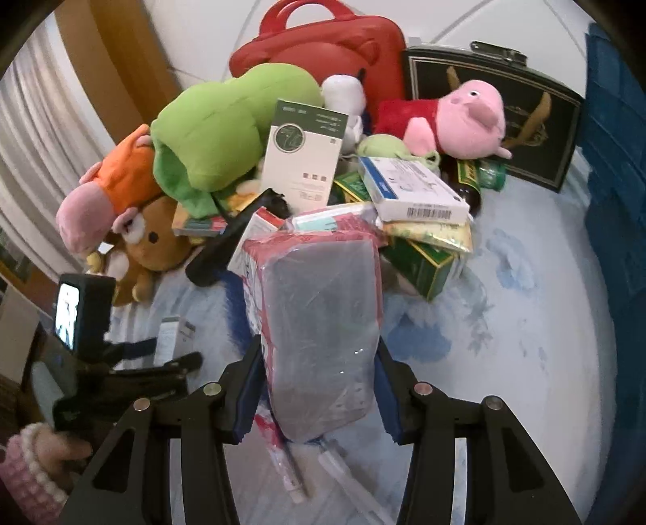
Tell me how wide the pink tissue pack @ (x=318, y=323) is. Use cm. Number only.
5.0
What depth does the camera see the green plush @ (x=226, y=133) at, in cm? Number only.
20.7
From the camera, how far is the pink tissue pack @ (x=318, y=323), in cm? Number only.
9.4
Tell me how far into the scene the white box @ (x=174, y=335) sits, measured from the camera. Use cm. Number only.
22.1
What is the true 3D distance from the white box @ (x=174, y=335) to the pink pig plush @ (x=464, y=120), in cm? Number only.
37.9
